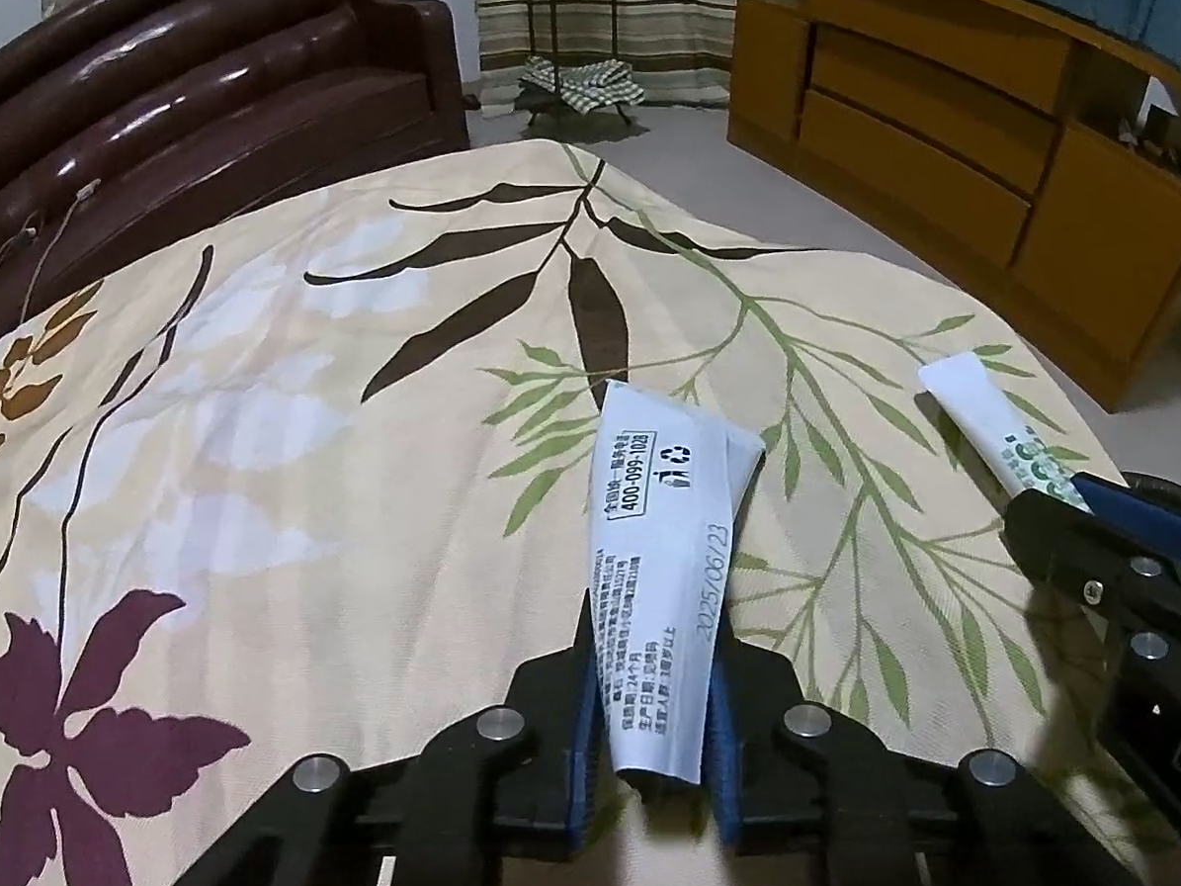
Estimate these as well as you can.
1. Let me know whether the white packet seen at (672,468) exceeds 1 cm in width.
Yes
2. What's the camera's distance to the white packet seen at (672,468)?
12 cm
3. In three-dimensional space, how far apart are the white packet seen at (672,468) and the leaf-printed cloth seen at (260,503)?
11 cm
4. How far is the leaf-printed cloth seen at (260,503) from me, looking through this camera?
14 cm
